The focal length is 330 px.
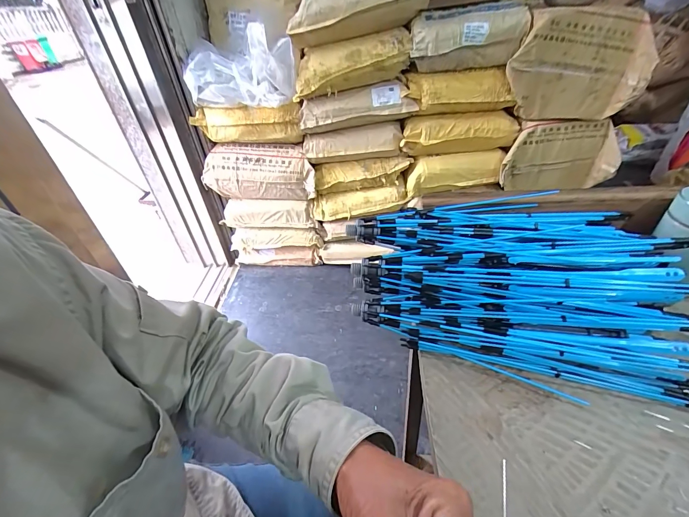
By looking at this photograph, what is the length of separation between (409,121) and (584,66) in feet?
1.849

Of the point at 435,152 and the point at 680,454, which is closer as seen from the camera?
the point at 680,454

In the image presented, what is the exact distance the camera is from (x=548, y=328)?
323 mm

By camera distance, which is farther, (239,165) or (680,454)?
(239,165)

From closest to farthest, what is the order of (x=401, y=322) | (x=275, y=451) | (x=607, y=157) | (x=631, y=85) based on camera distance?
(x=275, y=451) < (x=401, y=322) < (x=631, y=85) < (x=607, y=157)

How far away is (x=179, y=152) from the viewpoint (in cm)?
133.4

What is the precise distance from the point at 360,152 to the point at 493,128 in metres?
0.497

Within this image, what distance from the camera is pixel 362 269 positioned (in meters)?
0.356

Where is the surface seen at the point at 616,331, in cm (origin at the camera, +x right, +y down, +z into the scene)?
(25.2, 6.8, 30.6)

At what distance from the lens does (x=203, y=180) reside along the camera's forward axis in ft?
4.481

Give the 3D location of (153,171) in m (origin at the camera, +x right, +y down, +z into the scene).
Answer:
(-0.778, -0.356, 1.348)

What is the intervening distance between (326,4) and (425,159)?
619 millimetres

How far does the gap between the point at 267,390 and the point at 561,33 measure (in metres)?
1.311

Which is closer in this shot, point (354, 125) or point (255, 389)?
point (255, 389)

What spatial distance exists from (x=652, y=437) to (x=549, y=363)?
88 mm

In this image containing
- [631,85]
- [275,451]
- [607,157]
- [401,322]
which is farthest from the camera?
[607,157]

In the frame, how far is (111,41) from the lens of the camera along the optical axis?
1056 mm

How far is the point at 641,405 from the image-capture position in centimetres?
29.5

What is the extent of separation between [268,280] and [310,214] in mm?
370

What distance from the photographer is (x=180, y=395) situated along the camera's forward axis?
27.0cm

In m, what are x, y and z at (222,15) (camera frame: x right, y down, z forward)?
(-0.453, -0.899, 1.223)

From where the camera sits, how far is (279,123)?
48.01 inches

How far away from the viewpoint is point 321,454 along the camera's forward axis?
22.2cm
